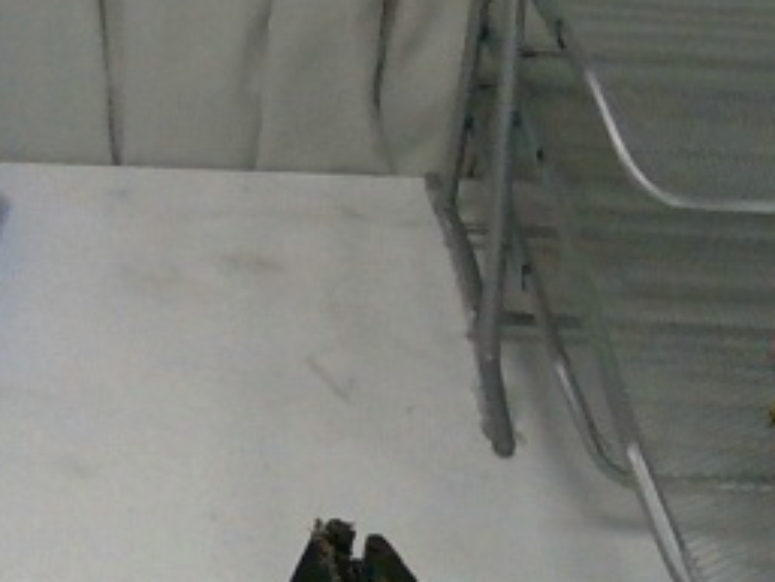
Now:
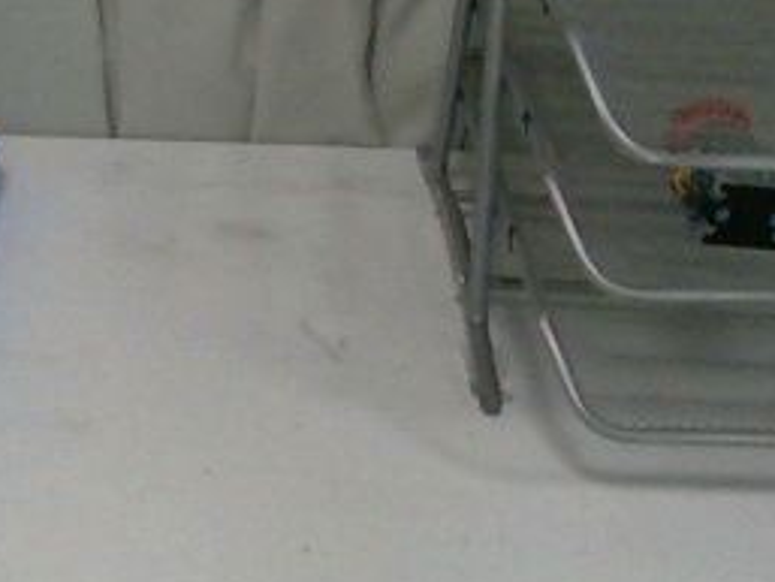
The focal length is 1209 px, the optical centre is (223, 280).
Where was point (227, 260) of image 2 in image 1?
[233, 294]
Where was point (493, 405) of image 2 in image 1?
[505, 447]
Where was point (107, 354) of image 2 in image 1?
[110, 392]
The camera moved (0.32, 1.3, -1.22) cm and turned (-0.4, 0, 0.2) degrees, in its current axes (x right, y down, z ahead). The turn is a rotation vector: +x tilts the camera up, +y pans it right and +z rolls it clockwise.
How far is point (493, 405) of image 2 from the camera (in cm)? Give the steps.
In image 1: (505, 447)
Lens distortion: small
With the camera's turn undone = (505, 447) rotated by (0.4, 0, -0.2) degrees = (505, 437)
Disparity in y = 437 − 405 = 32 px
Pixels from centre = 437 − 280 = 157 px
Depth = (focal length × move down − pixels from centre × move ahead) / disparity = (1209 × 1.3 − 157 × (-1.22)) / 32 = (1571.7 − (-191.54)) / 32 = 1763.24 / 32 = 55.1 cm
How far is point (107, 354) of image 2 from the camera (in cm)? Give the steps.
In image 1: (110, 392)
Lens distortion: small
With the camera's turn undone = (110, 392) rotated by (0.4, 0, -0.2) degrees = (110, 384)
Disparity in y = 384 − 354 = 30 px
Pixels from centre = 384 − 280 = 104 px
Depth = (focal length × move down − pixels from centre × move ahead) / disparity = (1209 × 1.3 − 104 × (-1.22)) / 30 = (1571.7 − (-126.88)) / 30 = 1698.58 / 30 = 56.6 cm
